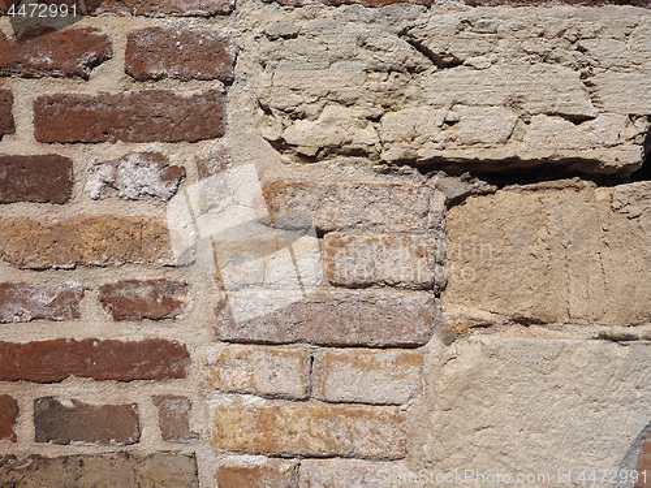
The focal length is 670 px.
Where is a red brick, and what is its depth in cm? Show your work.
Pixel: (129, 117)
Edges: (34, 119), (224, 115)
Apparent size = √((224 − 34)² + (119 − 115)²) = 190 px
Physical size ≈ 20.8 cm
Depth = focal length × physical size ÷ apparent size = 670 × 20.8 ÷ 190 = 73.3 cm
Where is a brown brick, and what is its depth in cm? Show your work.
Pixel: (335, 319)
Edges: (218, 322), (431, 316)
Apparent size = √((431 − 218)² + (322 − 316)²) = 213 px
Physical size ≈ 23.6 cm
Depth = focal length × physical size ÷ apparent size = 670 × 23.6 ÷ 213 = 74.2 cm
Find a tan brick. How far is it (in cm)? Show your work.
Pixel: (311, 430)
Edges: (215, 427), (405, 432)
Apparent size = √((405 − 215)² + (432 − 427)²) = 190 px
Physical size ≈ 21.1 cm
Depth = focal length × physical size ÷ apparent size = 670 × 21.1 ÷ 190 = 74.4 cm
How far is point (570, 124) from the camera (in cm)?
72.1
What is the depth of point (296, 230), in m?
0.743
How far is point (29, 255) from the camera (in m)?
0.750
